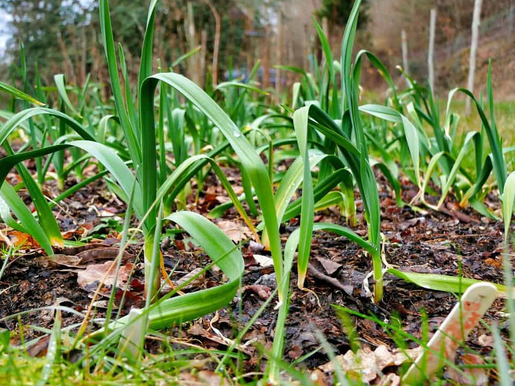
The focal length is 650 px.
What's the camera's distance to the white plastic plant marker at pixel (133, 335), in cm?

62 cm

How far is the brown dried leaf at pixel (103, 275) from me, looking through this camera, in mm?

860 mm

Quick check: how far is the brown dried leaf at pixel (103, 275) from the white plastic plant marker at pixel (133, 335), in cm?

25 cm

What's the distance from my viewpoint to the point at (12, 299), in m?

0.81 m

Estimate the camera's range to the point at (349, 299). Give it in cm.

79 cm

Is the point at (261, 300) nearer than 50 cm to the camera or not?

No

